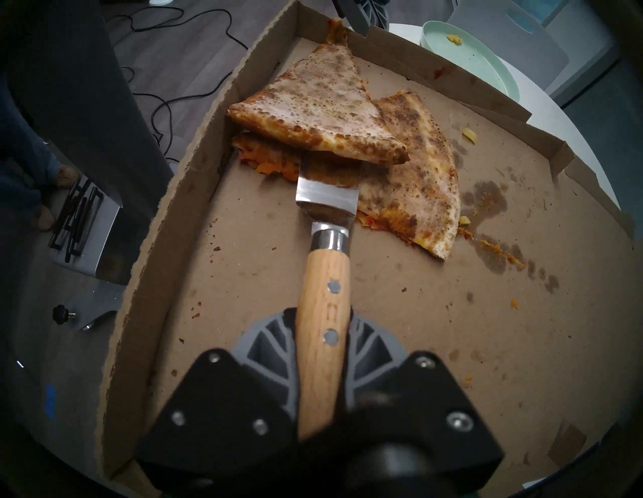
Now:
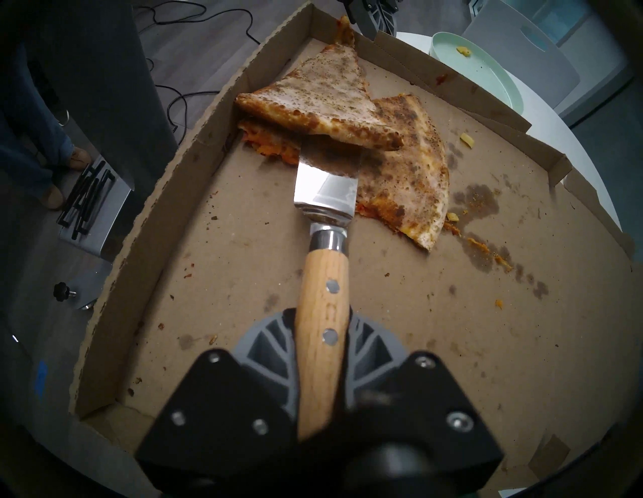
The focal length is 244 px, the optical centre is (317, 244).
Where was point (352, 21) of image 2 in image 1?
[341, 15]
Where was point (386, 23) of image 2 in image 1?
[377, 16]
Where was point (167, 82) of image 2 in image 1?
[148, 90]
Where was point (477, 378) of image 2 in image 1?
[498, 382]
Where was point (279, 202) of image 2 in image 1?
[284, 224]
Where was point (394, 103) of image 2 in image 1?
[394, 102]
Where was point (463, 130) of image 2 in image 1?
[465, 125]
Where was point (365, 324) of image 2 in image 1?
on the gripper
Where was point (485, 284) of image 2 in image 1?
[500, 286]
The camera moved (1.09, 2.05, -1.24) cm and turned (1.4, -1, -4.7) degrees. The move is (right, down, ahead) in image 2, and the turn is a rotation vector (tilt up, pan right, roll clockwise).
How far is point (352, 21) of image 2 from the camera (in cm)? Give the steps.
Same point in image 1: (341, 15)
Lens distortion: too large to triangulate
Estimated depth ≈ 26.8 cm
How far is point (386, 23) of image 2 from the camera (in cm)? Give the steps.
Same point in image 1: (377, 16)
Lens distortion: too large to triangulate
Estimated depth ≈ 25.6 cm
